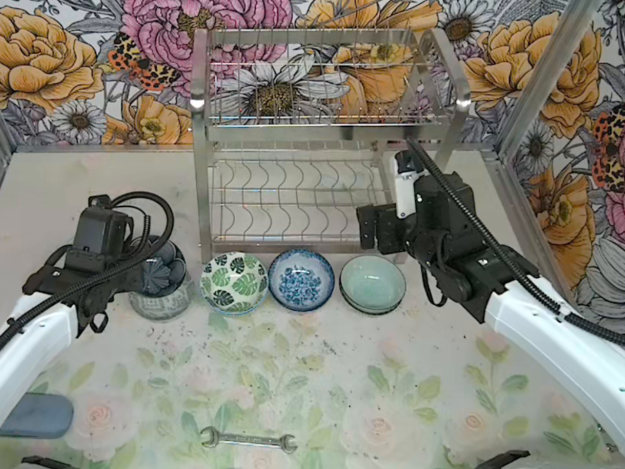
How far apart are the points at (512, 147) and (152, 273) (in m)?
0.909
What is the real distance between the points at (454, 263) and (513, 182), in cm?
78.0
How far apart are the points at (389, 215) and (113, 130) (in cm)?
72.8
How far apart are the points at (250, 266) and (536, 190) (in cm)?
69.7
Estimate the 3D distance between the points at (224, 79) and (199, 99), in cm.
40.6
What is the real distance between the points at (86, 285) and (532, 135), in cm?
105.6
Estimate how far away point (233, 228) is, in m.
1.037
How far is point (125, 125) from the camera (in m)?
1.218
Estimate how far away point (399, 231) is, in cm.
73.0
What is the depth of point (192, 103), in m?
0.744
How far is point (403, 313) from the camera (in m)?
0.972
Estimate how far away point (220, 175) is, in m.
1.148
